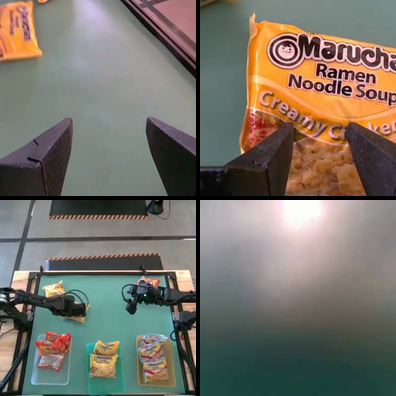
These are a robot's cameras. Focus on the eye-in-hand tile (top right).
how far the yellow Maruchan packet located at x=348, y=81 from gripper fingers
It's 1.3 inches.
